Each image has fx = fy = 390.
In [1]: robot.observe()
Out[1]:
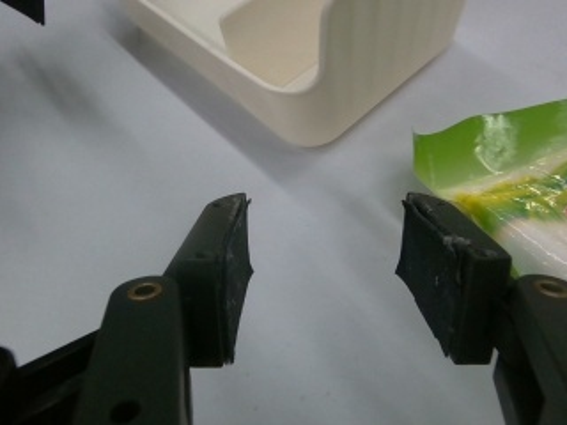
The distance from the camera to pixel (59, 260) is 210 millimetres.
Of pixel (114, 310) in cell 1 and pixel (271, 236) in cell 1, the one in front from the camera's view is pixel (114, 310) in cell 1.
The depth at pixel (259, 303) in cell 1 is 171 millimetres.
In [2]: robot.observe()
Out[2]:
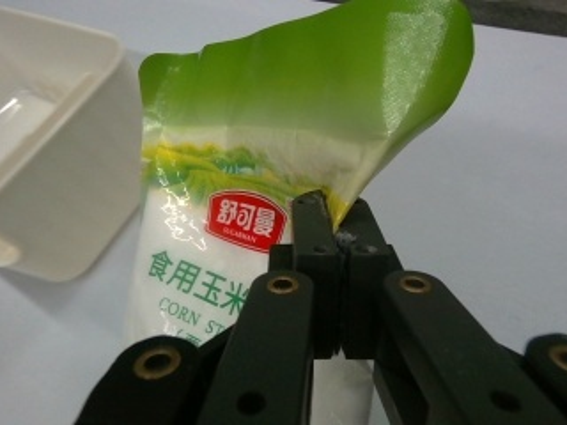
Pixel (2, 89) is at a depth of 374 millimetres.
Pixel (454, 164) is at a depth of 231 millimetres.
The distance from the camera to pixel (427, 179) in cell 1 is 165 millimetres.
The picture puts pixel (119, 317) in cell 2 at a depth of 241 millimetres.
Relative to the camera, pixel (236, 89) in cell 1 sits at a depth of 206 millimetres.
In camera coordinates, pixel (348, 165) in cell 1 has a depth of 201 millimetres.
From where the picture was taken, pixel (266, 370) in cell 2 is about 53 millimetres away.
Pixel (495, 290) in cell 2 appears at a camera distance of 189 millimetres.
